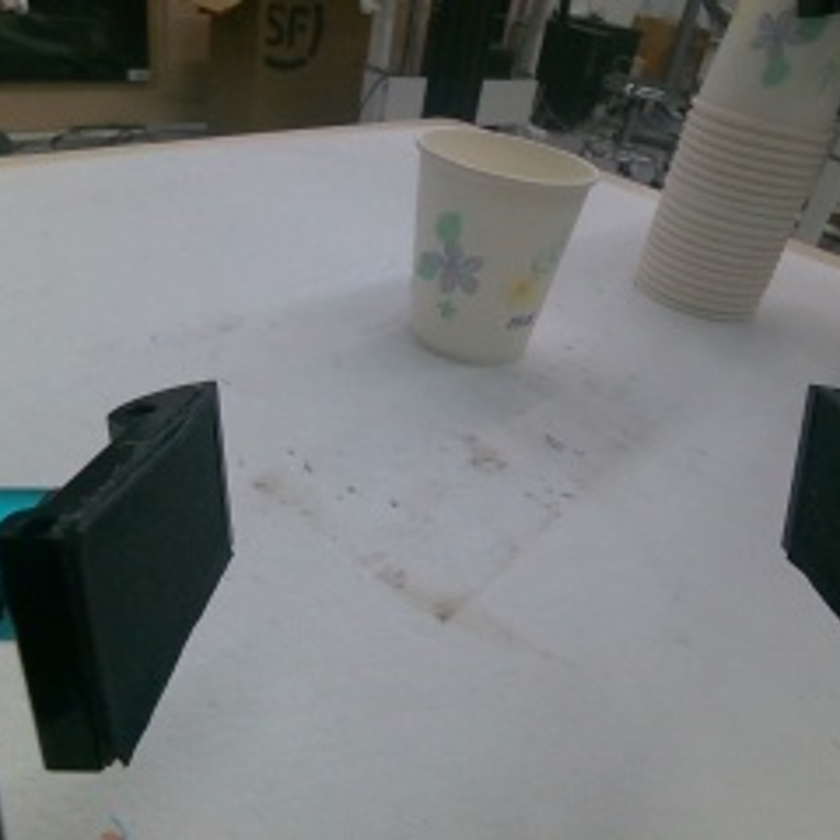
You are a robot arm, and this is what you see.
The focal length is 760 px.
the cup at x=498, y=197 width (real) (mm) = 59
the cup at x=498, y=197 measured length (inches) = 3.9
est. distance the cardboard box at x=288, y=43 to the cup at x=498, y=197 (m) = 2.482
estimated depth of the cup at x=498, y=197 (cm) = 27.4
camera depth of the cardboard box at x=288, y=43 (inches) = 95.5
